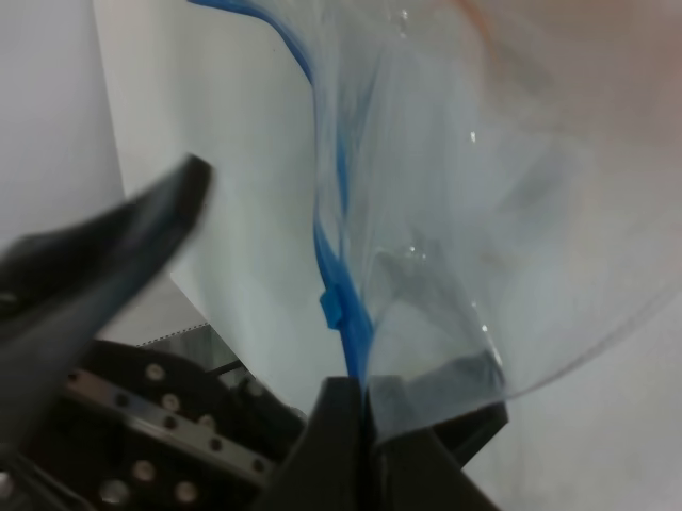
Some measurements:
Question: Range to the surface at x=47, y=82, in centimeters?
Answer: 73.0 cm

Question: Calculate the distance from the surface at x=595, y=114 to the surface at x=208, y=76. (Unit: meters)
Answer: 0.332 m

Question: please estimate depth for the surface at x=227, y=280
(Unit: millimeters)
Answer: 554 mm

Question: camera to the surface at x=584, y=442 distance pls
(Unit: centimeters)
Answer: 26.1 cm

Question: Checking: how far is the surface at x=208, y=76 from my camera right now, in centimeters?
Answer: 48.3 cm

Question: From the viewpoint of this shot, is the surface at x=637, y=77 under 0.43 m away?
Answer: Yes

